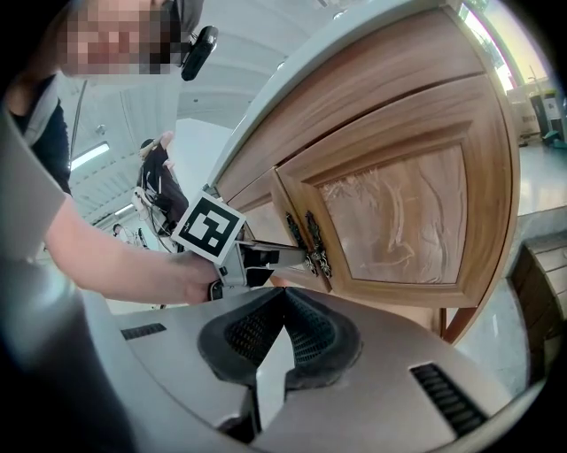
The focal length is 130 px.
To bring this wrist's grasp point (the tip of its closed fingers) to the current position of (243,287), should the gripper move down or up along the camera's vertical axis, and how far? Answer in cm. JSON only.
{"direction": "down", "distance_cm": 4.0}

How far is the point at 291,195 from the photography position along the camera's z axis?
0.705 ft

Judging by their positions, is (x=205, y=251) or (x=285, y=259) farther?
(x=285, y=259)

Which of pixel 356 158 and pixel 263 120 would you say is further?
pixel 263 120

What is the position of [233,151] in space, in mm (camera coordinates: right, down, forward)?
(-102, -146, 245)

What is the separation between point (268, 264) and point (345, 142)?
0.18 m

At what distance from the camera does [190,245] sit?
0.419 feet

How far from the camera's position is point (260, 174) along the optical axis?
244 mm

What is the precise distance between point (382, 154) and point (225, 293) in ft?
0.83

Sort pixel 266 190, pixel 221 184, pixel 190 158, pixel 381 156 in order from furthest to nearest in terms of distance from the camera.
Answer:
pixel 190 158 > pixel 221 184 > pixel 266 190 > pixel 381 156

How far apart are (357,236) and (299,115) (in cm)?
18.1

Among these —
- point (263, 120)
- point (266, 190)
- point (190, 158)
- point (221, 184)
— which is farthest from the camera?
point (190, 158)

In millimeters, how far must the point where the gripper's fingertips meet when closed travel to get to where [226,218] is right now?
92

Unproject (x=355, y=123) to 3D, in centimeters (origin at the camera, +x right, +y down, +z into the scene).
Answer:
(7.3, -10.1, 10.7)

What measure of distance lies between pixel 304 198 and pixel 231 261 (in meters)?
0.14

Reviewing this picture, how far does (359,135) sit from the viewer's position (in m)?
0.11

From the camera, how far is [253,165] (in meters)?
0.24

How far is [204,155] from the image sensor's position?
300.2cm

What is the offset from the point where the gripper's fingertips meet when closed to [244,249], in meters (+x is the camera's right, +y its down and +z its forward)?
(-0.046, -0.017, 0.067)

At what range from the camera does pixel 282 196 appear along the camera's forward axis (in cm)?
23.1

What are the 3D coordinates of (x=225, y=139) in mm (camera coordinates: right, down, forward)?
(-1872, -2707, 3700)

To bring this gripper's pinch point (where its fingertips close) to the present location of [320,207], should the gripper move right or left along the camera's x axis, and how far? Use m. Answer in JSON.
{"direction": "right", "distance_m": 0.061}

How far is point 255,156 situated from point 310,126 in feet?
0.39

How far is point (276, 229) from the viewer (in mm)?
313

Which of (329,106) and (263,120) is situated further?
(263,120)

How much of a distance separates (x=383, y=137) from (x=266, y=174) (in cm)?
18.4

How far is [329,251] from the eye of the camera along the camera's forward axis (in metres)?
0.22
